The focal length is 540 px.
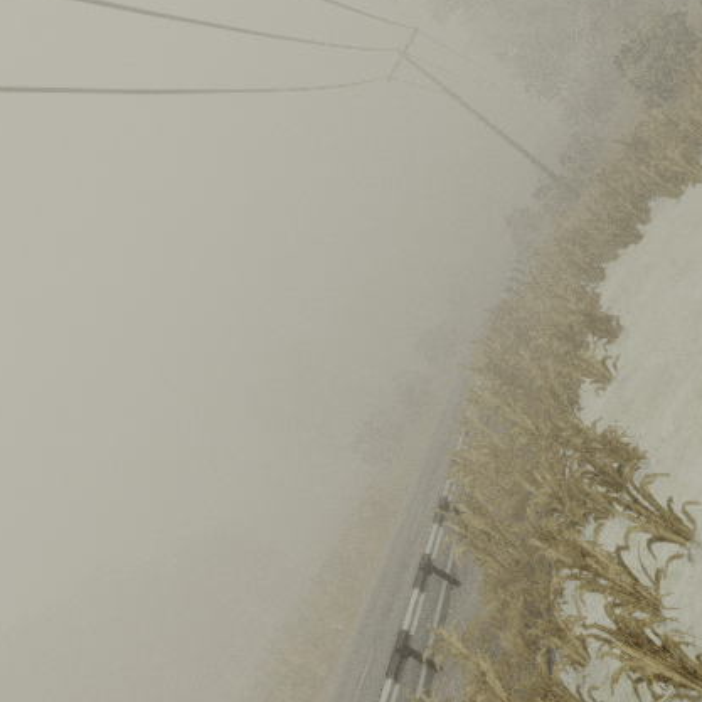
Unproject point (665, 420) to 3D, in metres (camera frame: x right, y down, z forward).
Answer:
(5.57, 1.21, 8.86)

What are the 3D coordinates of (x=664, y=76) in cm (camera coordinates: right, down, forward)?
(1104, -965, 1739)

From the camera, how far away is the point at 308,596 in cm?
2904

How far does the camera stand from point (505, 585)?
936 cm

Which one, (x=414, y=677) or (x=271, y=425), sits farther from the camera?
(x=271, y=425)

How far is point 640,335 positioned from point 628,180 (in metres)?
4.44

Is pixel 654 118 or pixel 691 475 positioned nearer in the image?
pixel 691 475

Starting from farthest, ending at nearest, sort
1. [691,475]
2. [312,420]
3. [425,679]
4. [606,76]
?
[312,420] → [606,76] → [425,679] → [691,475]

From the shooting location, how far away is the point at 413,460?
30.3 meters

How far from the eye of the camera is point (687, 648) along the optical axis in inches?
227

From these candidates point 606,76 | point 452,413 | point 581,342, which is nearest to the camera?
point 581,342

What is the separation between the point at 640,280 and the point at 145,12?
12.5 metres

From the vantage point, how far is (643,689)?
6069 millimetres

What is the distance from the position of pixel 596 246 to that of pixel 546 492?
9820 mm

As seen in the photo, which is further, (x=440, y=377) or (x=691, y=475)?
(x=440, y=377)

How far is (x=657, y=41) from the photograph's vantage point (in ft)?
56.5
